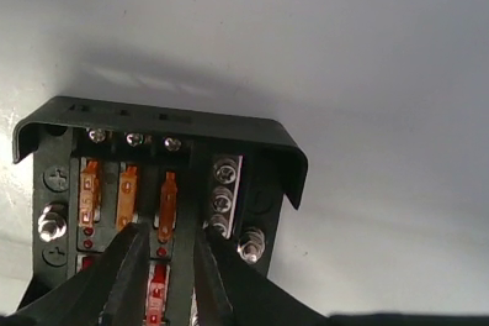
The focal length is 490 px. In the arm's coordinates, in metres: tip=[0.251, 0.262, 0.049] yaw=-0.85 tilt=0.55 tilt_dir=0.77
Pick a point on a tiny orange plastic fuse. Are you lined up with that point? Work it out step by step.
Tiny orange plastic fuse: pixel (169, 190)
Going straight down, the gripper lands at: (162, 226)
Gap right in the image: about 0.002 m
Gap up in the image: about 0.013 m
Image right, in the arm's axes = (cos(yaw), sin(yaw)) = (cos(-0.85), sin(-0.85)) = (0.660, -0.751)
Image up, in the arm's axes = (-sin(yaw), cos(yaw)) = (0.751, 0.660)
Move = gap right * image right + gap up * image up = 0.002 * (0.660, -0.751) + 0.013 * (0.751, 0.660) = (0.011, 0.007) m
Target = tip + move = (0.251, 0.262) + (0.011, 0.007) = (0.262, 0.269) m
Length of the move = sqrt(0.011^2 + 0.007^2) = 0.013 m
Lined up (within 0.02 m)? 0.013 < 0.02, so yes
